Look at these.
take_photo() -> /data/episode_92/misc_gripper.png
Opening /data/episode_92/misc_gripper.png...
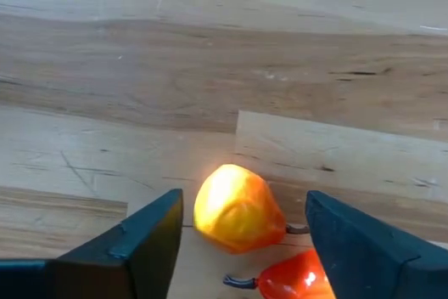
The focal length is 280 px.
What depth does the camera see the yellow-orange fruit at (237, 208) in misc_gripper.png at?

~8.4 centimetres

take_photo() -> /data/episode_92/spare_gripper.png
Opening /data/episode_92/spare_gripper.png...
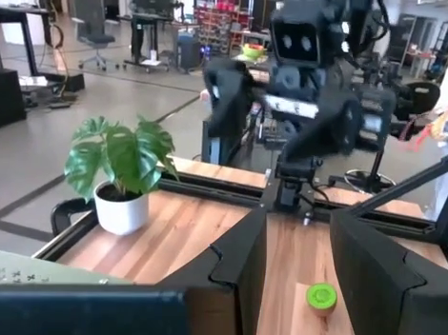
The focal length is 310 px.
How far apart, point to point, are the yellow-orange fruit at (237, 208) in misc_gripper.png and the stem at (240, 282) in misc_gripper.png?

~4.9 centimetres

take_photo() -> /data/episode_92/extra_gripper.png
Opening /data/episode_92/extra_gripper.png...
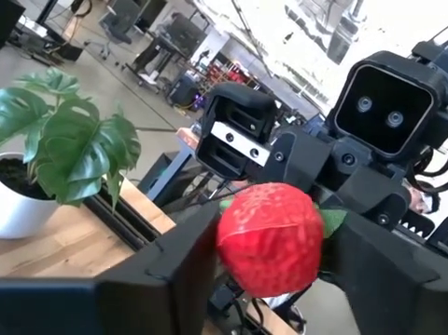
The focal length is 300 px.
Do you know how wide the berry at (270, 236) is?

~3.4 centimetres

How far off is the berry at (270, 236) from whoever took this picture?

~9.0 centimetres

